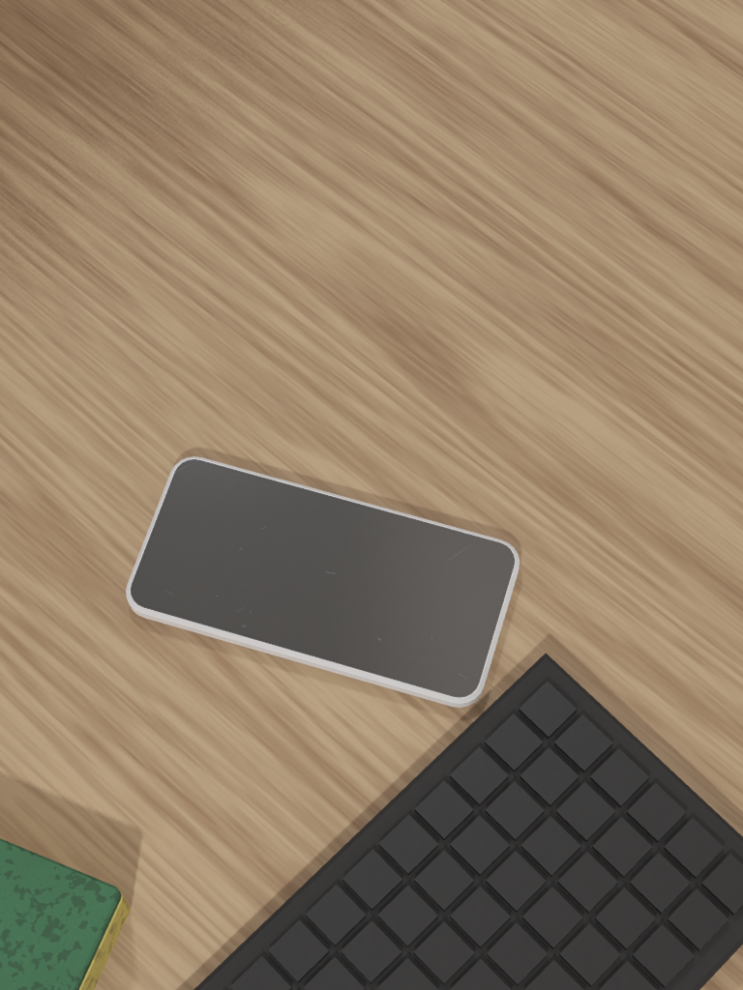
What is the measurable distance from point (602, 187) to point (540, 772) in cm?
28.0

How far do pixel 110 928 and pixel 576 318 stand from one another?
0.33 meters

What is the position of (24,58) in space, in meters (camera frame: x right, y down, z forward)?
(-0.163, -0.205, 0.875)

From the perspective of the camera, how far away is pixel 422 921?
690 mm

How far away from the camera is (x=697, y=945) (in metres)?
0.69

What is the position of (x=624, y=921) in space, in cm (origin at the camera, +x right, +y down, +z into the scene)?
(9.4, 15.8, 68.9)

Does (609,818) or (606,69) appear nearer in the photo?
(609,818)

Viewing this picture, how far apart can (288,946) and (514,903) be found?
0.279ft

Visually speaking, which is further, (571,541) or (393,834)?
(571,541)

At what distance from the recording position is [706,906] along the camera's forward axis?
0.69m

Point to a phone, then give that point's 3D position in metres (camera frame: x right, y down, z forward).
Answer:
(325, 581), at (-0.019, 0.035, 0.756)

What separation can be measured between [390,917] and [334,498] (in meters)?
0.18

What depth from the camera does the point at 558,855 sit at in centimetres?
70.0

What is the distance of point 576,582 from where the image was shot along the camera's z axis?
76.2 cm

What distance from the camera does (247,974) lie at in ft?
2.24

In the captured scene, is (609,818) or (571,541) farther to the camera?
(571,541)

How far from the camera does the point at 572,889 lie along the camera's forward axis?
27.33 inches

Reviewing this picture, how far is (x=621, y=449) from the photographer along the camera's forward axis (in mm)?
787
